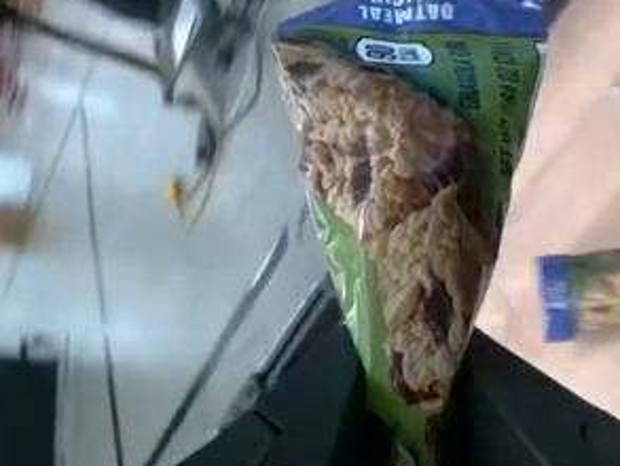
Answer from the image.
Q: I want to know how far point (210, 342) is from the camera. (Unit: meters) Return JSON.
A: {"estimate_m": 2.70}
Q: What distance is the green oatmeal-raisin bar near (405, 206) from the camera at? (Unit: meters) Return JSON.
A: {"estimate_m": 0.08}
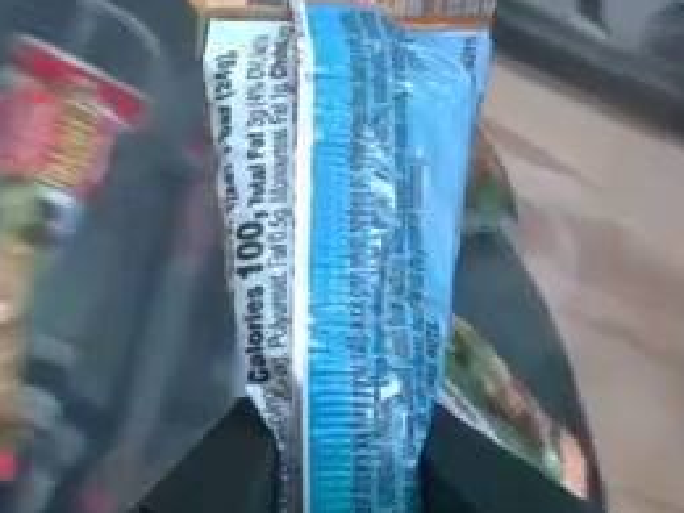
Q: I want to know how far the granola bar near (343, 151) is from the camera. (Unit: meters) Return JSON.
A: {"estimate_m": 0.10}
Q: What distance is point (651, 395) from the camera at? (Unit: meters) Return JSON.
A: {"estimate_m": 0.34}
